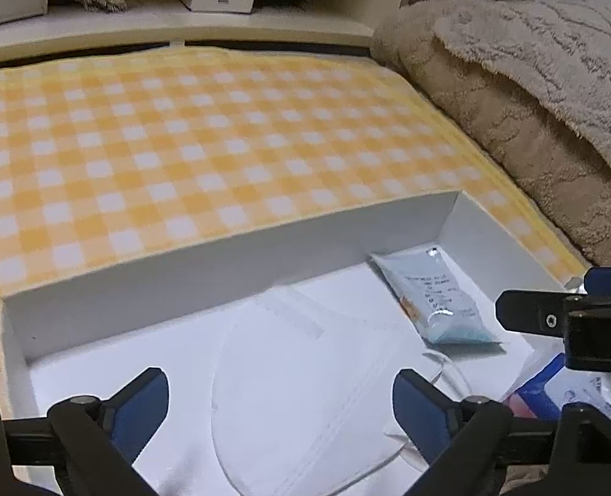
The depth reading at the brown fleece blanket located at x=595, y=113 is 41.1 cm.
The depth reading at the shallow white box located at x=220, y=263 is 25.3 cm.
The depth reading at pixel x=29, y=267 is 25.1 cm.
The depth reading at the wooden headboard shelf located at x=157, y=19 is 51.8 cm.
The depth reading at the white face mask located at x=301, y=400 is 23.8 cm.
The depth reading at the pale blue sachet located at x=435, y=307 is 29.7 cm.
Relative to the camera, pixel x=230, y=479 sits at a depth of 19.7 cm.
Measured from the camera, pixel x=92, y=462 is 6.8 cm away.
